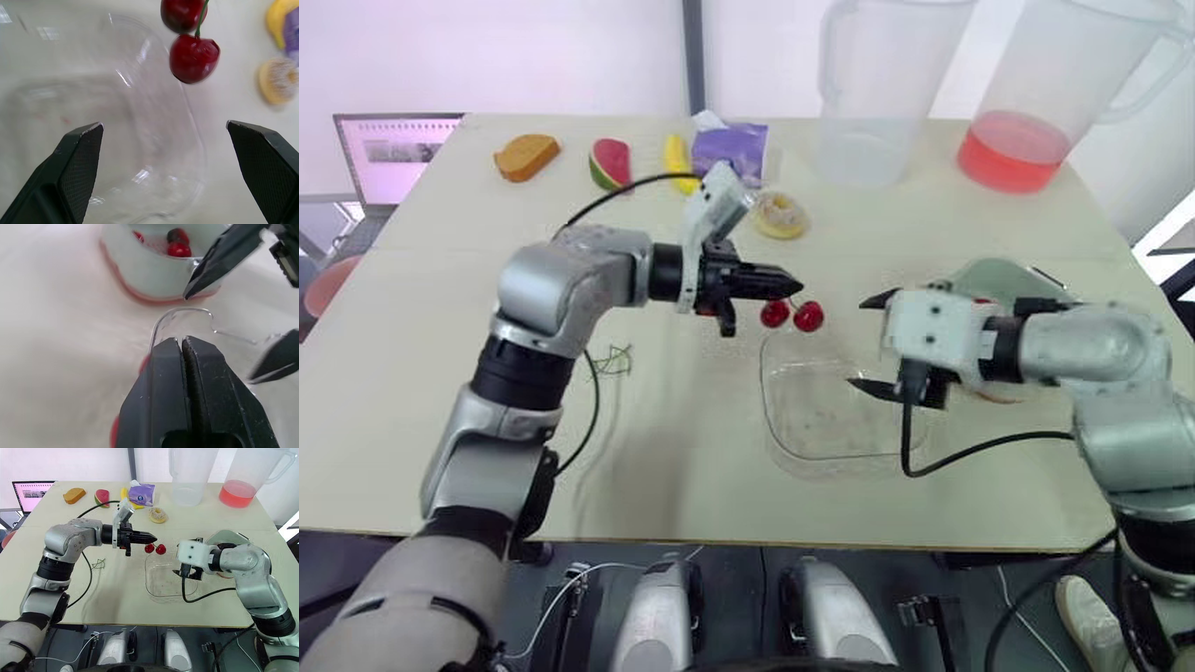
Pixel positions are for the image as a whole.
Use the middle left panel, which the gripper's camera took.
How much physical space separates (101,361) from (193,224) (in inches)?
9.99

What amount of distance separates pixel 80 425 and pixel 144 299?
16.4 centimetres

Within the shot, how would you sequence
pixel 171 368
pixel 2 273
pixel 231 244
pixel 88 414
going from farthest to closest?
pixel 2 273 > pixel 88 414 > pixel 231 244 > pixel 171 368

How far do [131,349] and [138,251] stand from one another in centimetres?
9.4

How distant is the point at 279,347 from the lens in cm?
18.1

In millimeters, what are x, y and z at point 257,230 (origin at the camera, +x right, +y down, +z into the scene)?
(60, -59, 152)

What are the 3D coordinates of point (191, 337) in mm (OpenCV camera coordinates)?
(13, 1, 87)

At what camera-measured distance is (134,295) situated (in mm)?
323

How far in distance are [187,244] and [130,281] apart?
5.23 inches

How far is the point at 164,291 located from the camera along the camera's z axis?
30.2cm

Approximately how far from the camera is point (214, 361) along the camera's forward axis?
0.240 feet

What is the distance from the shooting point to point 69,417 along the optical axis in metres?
0.21

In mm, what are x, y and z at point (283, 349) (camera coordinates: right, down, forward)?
(86, 8, 178)

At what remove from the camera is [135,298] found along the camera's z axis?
32.0 centimetres

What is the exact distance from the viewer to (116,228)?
28.7 centimetres

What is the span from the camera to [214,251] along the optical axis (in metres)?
0.16

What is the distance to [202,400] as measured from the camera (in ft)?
0.21

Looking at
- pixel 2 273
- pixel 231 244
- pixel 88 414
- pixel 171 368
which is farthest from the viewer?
pixel 2 273

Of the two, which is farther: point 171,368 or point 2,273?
point 2,273

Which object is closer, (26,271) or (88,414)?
(88,414)

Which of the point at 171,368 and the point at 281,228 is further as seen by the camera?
the point at 281,228

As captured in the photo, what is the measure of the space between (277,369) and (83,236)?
0.30 m

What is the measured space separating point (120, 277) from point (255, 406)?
26.8 cm
